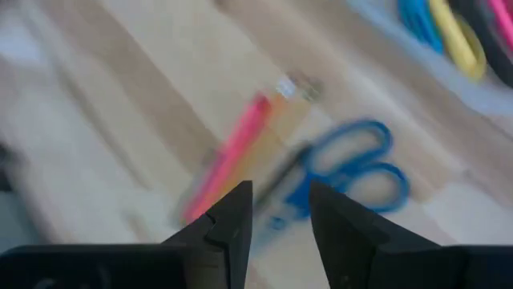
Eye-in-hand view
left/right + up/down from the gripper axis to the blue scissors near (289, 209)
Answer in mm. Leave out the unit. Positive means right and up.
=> 18, -75
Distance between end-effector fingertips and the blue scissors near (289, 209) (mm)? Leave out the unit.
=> 123
